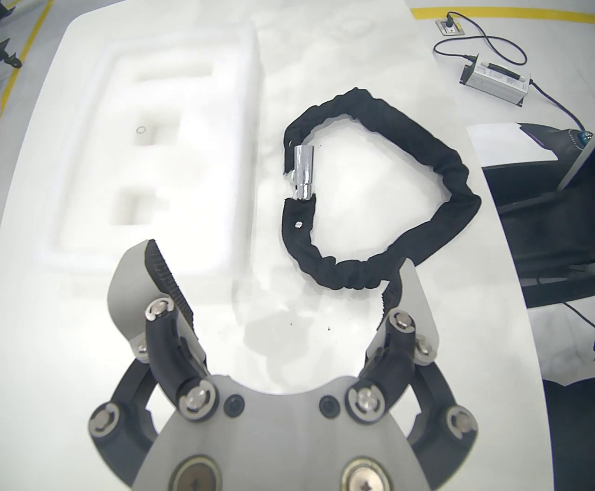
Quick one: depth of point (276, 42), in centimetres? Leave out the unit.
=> 30.5
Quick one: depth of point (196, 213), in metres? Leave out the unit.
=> 0.204
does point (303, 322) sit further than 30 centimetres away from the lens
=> No.
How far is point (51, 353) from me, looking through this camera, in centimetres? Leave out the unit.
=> 21.4
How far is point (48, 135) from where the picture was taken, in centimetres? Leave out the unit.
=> 28.7
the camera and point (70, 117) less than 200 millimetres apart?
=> No.
